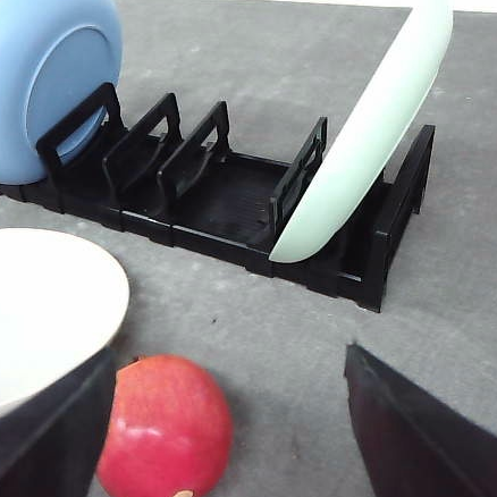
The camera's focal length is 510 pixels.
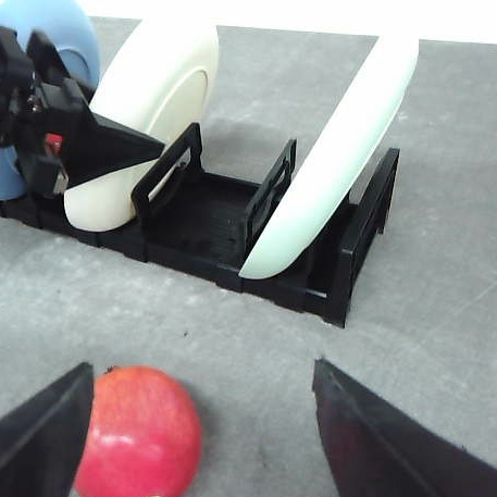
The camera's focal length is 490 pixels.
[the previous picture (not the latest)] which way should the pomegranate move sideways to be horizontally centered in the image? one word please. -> Right.
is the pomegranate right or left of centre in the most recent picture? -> Left.
